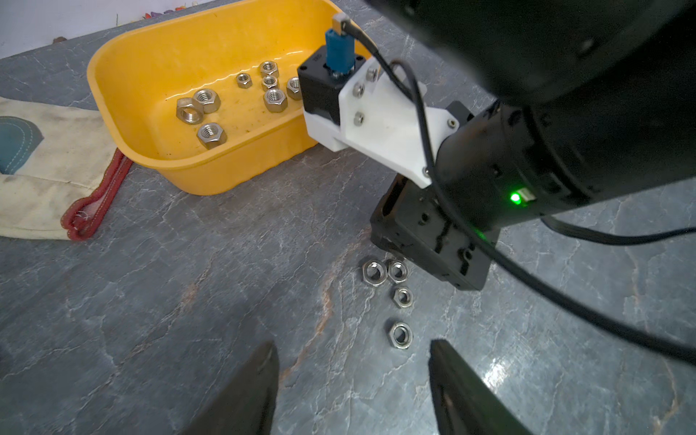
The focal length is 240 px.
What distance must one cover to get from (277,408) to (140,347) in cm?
11.4

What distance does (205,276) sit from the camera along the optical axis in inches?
8.29

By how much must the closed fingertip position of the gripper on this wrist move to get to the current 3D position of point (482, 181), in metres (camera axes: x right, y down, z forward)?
(0.057, -0.064, 0.011)

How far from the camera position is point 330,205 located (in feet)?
0.820

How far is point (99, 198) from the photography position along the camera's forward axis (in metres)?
0.222

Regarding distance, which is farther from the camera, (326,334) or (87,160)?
(87,160)

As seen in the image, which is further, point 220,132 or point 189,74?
point 189,74

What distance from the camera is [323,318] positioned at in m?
0.206

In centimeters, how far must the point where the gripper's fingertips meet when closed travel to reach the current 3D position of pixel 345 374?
11.7

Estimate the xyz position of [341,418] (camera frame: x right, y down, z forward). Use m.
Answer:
(-0.007, 0.141, 0.180)

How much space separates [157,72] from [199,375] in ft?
0.908

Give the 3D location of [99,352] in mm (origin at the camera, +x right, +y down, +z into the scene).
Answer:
(-188, 96, 182)

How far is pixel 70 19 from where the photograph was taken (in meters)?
0.323

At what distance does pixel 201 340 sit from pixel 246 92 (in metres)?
0.254

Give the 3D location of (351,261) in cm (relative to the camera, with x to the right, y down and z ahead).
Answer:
(0.0, 4.2, 22.8)

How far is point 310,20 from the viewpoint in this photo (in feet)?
0.987

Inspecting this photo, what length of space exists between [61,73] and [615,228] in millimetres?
656

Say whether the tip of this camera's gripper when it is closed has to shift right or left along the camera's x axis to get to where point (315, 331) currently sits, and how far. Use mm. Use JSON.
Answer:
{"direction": "left", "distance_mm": 30}

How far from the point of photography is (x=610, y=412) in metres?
0.199

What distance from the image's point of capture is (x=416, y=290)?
8.80 inches

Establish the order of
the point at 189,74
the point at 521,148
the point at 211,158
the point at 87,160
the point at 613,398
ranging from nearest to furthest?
the point at 521,148 < the point at 211,158 < the point at 613,398 < the point at 87,160 < the point at 189,74

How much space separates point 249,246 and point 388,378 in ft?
0.516

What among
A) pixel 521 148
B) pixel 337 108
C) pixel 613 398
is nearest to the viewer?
pixel 521 148

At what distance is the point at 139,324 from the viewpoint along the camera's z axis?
0.191 meters

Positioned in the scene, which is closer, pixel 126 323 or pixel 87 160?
pixel 126 323

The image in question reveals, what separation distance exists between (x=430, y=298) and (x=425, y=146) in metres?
0.152

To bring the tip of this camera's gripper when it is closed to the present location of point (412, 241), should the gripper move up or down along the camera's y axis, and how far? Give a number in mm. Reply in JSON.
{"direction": "up", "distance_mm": 37}
